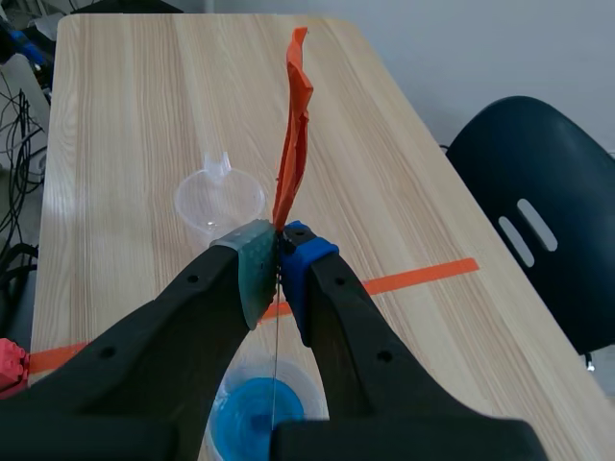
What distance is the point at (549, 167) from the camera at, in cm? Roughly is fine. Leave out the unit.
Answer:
62
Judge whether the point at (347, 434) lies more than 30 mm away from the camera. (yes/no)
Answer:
Yes.
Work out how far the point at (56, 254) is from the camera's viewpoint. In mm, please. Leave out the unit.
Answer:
440
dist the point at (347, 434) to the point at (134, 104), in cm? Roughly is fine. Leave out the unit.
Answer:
67
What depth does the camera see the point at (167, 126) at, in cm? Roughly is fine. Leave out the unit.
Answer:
58
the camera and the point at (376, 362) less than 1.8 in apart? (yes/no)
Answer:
No.
